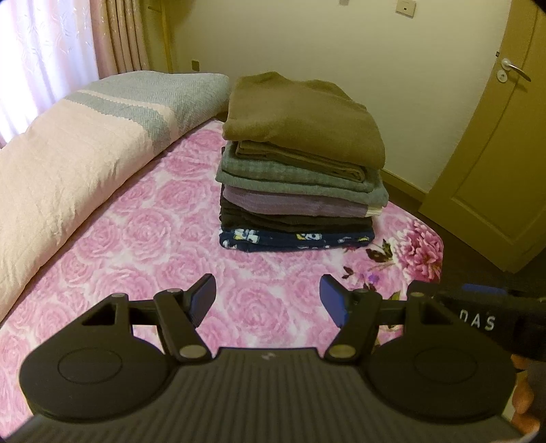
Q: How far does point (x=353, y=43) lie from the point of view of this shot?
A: The depth is 111.4 centimeters.
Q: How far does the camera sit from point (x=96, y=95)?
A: Its depth is about 75.4 centimeters.
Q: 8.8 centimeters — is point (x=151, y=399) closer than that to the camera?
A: yes
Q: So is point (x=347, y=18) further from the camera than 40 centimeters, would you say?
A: yes
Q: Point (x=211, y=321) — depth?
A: 46.8 centimeters, roughly.
